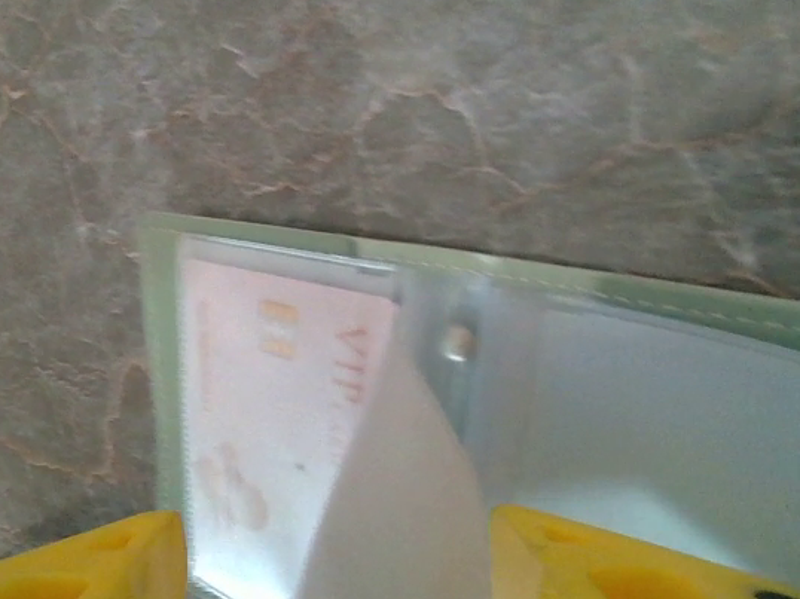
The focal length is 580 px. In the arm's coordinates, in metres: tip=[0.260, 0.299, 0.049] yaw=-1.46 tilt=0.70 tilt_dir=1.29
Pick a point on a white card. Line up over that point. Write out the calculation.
White card: pixel (272, 424)
Spot straight below the gripper: (398, 485)
Error right in the picture ≈ -0.032 m
Error up in the picture ≈ 0.005 m
Picture right, in the arm's axes = (cos(yaw), sin(yaw)) = (cos(-1.46), sin(-1.46)) = (0.111, -0.994)
Picture up, in the arm's axes = (-sin(yaw), cos(yaw)) = (0.994, 0.111)
Move = error right × picture right + error up × picture up = -0.032 × (0.111, -0.994) + 0.005 × (0.994, 0.111) = (0.001, 0.032) m
Goal = tip + move = (0.260, 0.299) + (0.001, 0.032) = (0.261, 0.331) m
Distance to move = √(0.001² + 0.032²) = 0.032 m
Lined up to begin with (within 0.02 m)? 0.032 ≥ 0.02, so no
